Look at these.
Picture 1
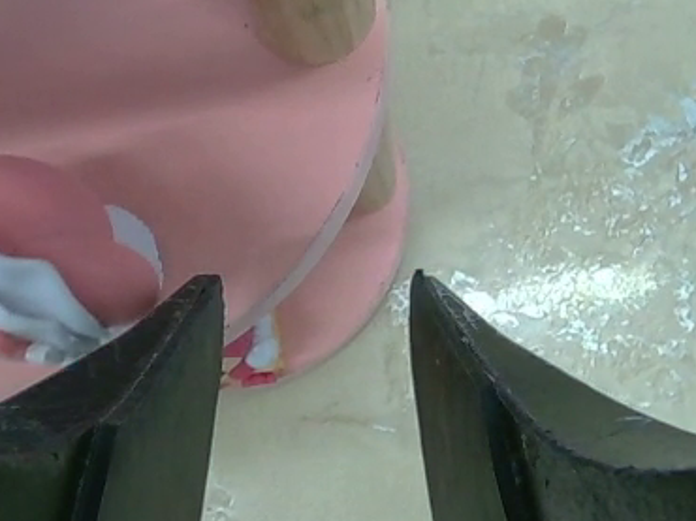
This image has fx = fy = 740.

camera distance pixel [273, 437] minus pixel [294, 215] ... 18.4 centimeters
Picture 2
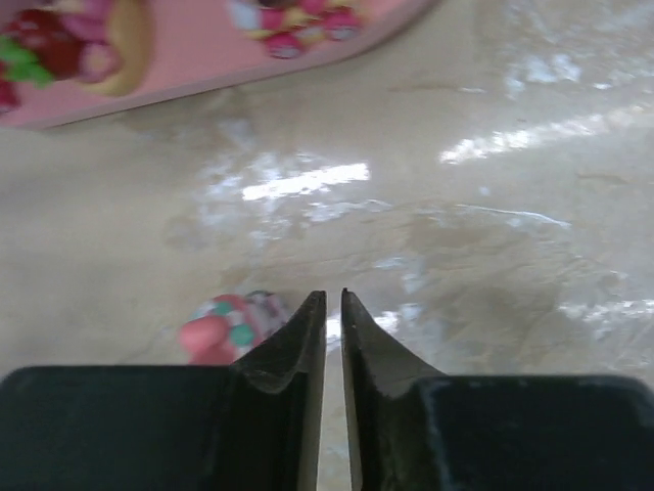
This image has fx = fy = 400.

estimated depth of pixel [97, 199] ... 28.6 centimeters
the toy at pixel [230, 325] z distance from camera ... 18.9 centimeters
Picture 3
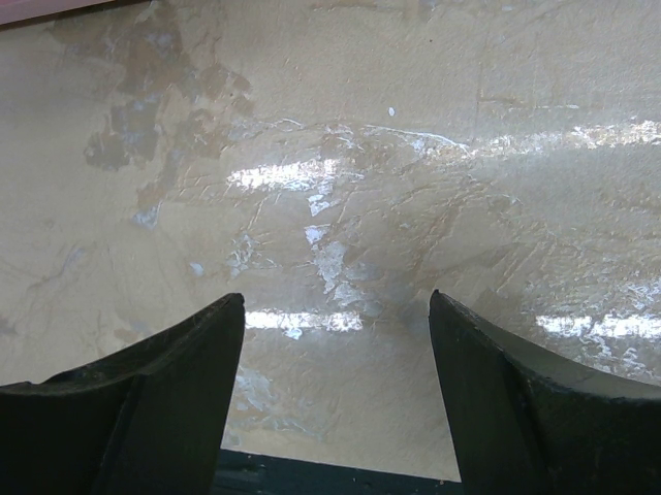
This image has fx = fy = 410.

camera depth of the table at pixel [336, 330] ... 20.8 centimeters
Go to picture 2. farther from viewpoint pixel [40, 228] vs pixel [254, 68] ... pixel [40, 228]
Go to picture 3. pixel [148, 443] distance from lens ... 7.5 centimeters
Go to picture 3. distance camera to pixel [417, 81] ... 18.5 centimeters
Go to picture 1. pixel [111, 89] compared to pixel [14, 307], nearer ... pixel [14, 307]
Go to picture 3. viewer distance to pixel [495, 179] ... 17.6 centimeters
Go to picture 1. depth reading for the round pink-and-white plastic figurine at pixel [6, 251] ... 11.7 centimeters
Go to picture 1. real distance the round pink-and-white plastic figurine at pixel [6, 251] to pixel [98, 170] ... 6.4 centimeters
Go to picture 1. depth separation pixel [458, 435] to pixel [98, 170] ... 7.8 centimeters
